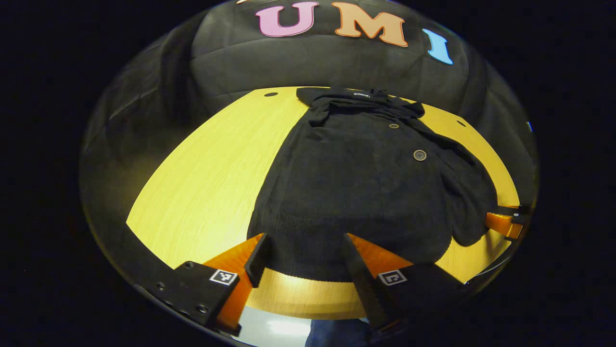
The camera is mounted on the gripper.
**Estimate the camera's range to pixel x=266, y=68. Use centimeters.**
about 50.8 centimeters

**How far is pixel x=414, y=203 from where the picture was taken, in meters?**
about 0.139 meters

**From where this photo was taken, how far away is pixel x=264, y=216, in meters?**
about 0.147 meters

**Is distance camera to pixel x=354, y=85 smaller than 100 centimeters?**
yes

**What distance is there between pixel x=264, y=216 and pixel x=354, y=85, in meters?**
about 0.632 meters

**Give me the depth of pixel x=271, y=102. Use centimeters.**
about 39.9 centimeters

